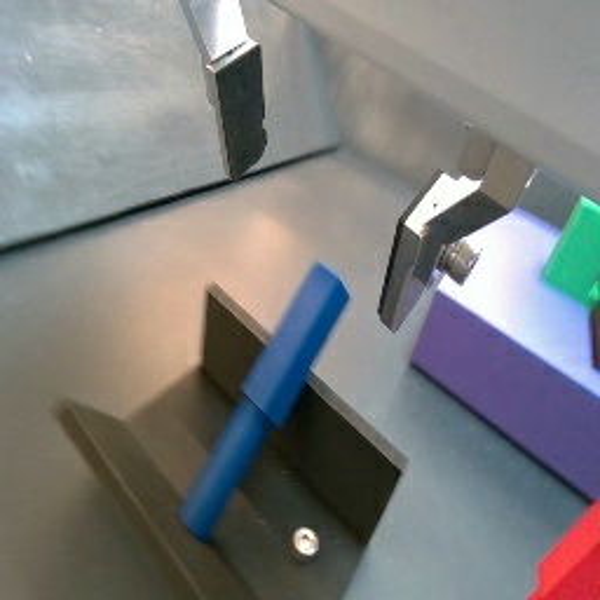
Would you say the spot at (50, 127) or the spot at (331, 221) is farther from the camera?
[A] the spot at (50, 127)
[B] the spot at (331, 221)
Answer: B
Please tell me the depth of the spot at (357, 566) as seen from the camera.
[A] 17 centimeters
[B] 36 centimeters
Answer: A
Report the depth value at the spot at (371, 153).
[A] 29 centimeters
[B] 56 centimeters
Answer: B
Range to the spot at (26, 195)?
[A] 26 centimeters
[B] 12 centimeters
[C] 3 centimeters
[D] 6 centimeters
Answer: A
